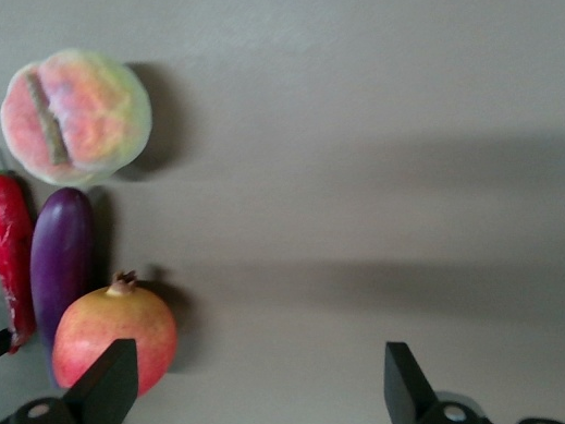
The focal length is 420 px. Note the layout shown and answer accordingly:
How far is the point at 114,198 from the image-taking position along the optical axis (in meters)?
0.304

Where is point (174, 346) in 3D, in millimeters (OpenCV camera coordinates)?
(-74, 92, 294)

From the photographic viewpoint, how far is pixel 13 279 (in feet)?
1.051

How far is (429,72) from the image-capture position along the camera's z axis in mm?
230

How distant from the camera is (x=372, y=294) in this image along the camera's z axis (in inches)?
10.81

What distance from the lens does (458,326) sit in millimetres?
266

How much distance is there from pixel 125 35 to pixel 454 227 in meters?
0.238

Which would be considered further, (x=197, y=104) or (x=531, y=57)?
(x=197, y=104)

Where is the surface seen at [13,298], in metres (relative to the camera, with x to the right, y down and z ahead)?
(-0.205, 0.065, 0.325)

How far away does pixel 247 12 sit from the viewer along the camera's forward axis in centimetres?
24.6

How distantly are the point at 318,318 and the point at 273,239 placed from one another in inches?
2.48

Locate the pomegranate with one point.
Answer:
(117, 332)

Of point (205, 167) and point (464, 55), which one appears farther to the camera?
point (205, 167)

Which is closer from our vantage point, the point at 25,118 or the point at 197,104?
the point at 25,118

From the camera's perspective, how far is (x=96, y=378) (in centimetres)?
12.4

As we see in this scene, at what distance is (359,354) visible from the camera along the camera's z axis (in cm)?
28.9

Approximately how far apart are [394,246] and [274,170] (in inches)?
3.51

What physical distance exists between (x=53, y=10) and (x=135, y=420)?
1.053 ft
